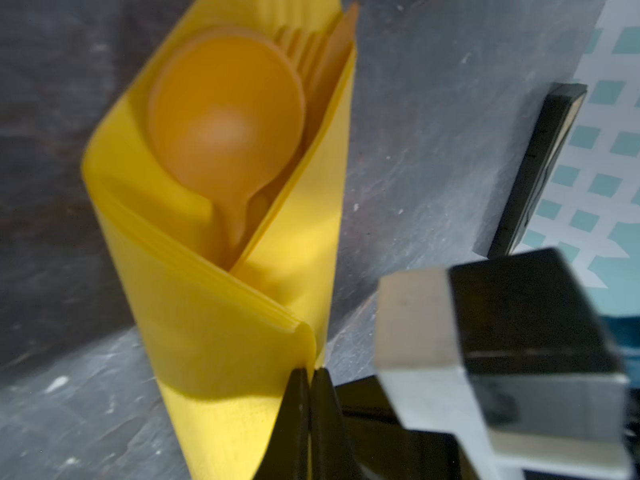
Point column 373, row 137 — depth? Roughly 13.4 cm.
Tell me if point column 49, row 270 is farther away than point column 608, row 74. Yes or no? No.
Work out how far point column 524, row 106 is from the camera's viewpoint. Roughly 29.0 cm.
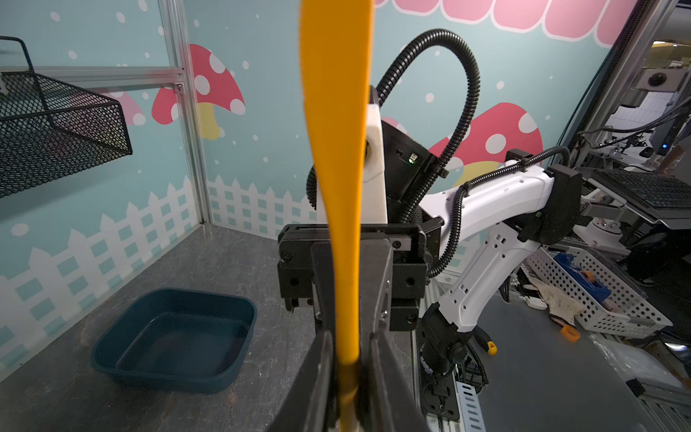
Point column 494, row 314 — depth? Roughly 67.2 cm.
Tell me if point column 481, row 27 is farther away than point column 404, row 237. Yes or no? Yes.
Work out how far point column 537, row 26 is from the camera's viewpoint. Roughly 50.1 cm.
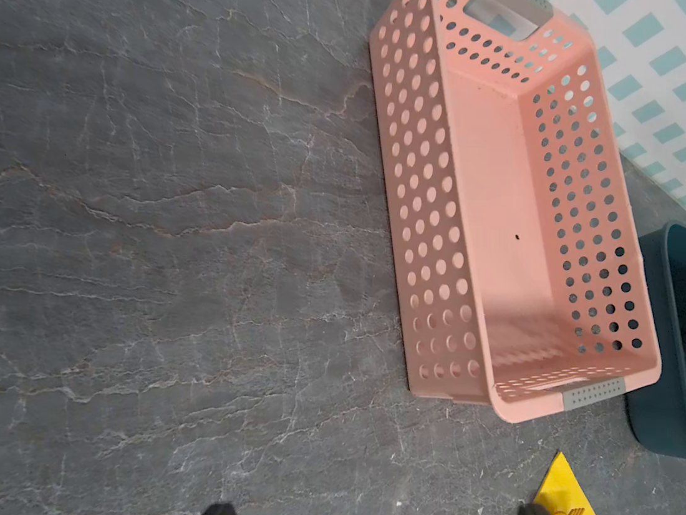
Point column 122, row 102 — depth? Roughly 24.4 cm.
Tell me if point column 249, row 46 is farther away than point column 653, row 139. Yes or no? No.
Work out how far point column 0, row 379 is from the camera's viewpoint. Roughly 18.8 cm.
